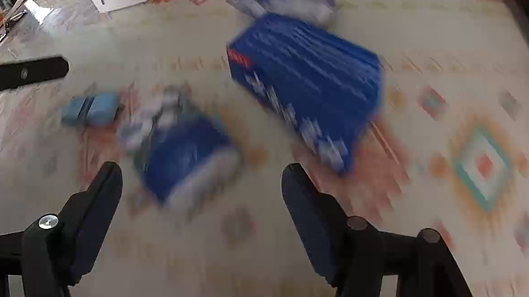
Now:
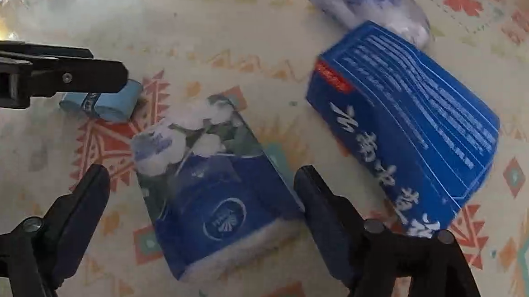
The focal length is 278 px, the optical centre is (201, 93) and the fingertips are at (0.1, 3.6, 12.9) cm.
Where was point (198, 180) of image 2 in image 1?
[161, 144]
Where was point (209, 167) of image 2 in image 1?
[167, 134]
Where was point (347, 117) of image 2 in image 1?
[257, 84]
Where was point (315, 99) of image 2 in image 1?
[237, 77]
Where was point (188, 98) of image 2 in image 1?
[153, 95]
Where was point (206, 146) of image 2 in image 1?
[164, 120]
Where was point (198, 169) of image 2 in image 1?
[161, 137]
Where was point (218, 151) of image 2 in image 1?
[173, 122]
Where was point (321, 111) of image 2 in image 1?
[244, 84]
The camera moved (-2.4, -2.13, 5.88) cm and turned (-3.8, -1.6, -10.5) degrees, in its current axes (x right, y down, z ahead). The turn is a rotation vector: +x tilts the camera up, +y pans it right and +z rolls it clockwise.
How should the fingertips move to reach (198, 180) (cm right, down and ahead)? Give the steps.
In image 1: (161, 144)
Lens distortion: small
Without the rotation = (161, 144) rotated by (3.8, 1.6, 10.5) degrees = (162, 118)
Disparity in y = 118 - 180 = -62 px
Pixels from centre = 118 - 93 = 25 px
Depth = (focal length × move down - pixels from centre × move ahead) / disparity = (278 × (-2.13) - 25 × 5.88) / (-62) = (-592.14 - 147) / (-62) = -739.14 / (-62) = 11.9 cm
Right of the camera ≈ -0.1 cm
Down from the camera ≈ 3.9 cm
Offset = (right, down, depth) - fingertips = (-0.1, 3.9, 11.9) - (0.1, 3.6, 12.9) = (-0.2, 0.3, -1.0) cm
If I closed now, would that point be between the fingertips? yes
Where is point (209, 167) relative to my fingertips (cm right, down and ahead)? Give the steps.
In image 1: (167, 134)
Lens distortion: small
Without the rotation = (167, 134) rotated by (3.8, 1.6, 10.5) degrees = (170, 109)
Disparity in y = 109 - 167 = -58 px
Pixels from centre = 109 - 93 = 16 px
Depth = (focal length × move down - pixels from centre × move ahead) / disparity = (278 × (-2.13) - 16 × 5.88) / (-58) = (-592.14 - 94.08) / (-58) = -686.22 / (-58) = 11.8 cm
Right of the camera = (x - centre x) × depth / focal length = (209 - 201) × 11.8 / 278 = 0.3 cm
Down from the camera = (y - centre y) × depth / focal length = (167 - 93) × 11.8 / 278 = 3.1 cm
Offset = (right, down, depth) - fingertips = (0.3, 3.1, 11.8) - (0.1, 3.6, 12.9) = (0.2, -0.5, -1.1) cm
If I closed now, would that point be between the fingertips? yes
